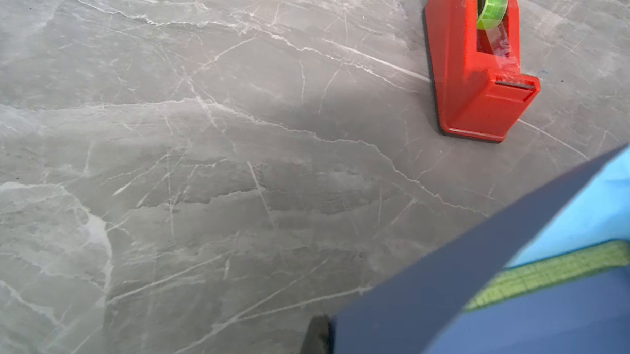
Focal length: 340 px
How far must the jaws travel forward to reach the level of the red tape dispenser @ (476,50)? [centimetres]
22.1 cm.

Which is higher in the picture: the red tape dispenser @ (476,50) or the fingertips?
The red tape dispenser @ (476,50).

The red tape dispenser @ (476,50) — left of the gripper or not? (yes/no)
No.

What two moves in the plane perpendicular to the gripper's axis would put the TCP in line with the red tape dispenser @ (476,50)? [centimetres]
Right by 12.0 cm and up by 2.1 cm.

